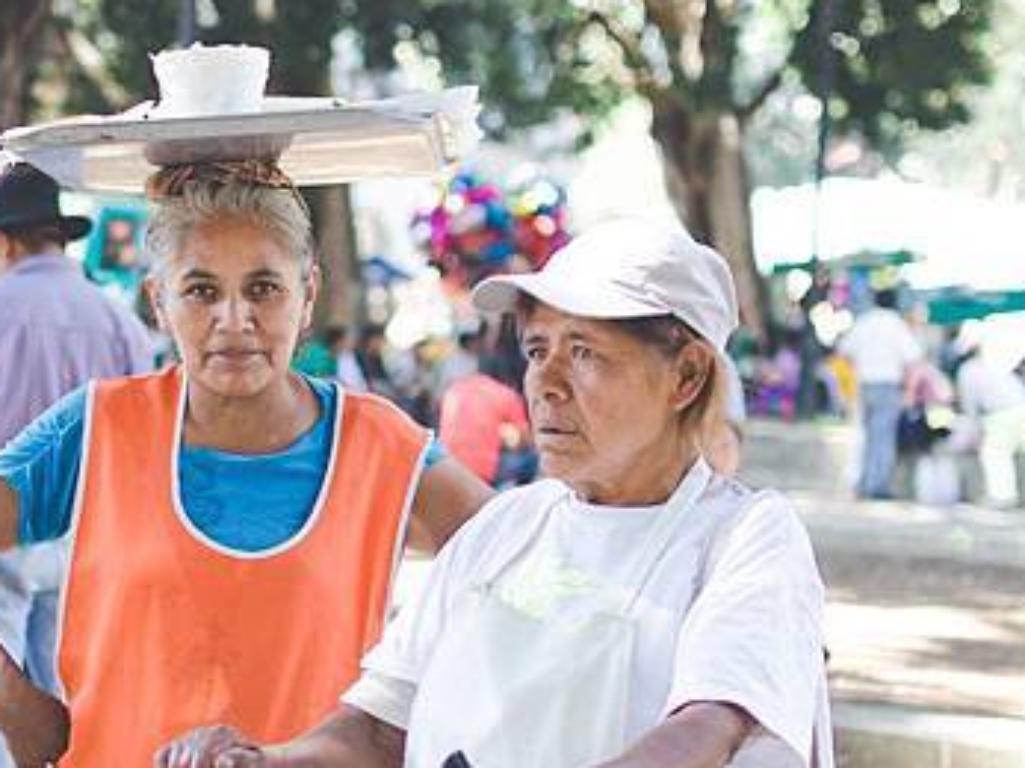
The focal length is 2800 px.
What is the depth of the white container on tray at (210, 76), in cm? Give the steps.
Edges: (153, 70), (269, 73)
Physical size ≈ 15.3 cm
Size in pixels = √((269 − 153)² + (73 − 70)²) = 116 px
Distance from the camera = focal length × physical size / size in pixels = 2800 × 15.3 / 116 = 369.3 cm
